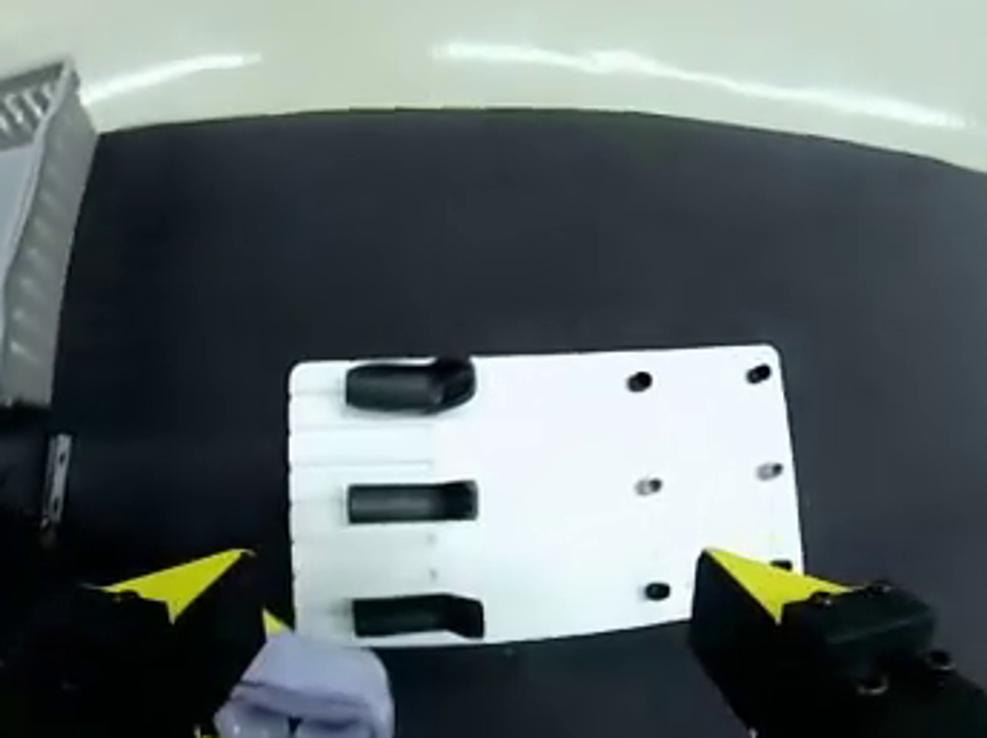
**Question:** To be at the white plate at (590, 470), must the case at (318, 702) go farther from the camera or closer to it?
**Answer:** Farther

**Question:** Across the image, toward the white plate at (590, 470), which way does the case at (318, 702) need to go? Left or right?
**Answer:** Right

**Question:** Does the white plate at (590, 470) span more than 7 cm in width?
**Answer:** Yes

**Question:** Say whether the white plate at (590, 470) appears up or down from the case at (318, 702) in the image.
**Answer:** Up

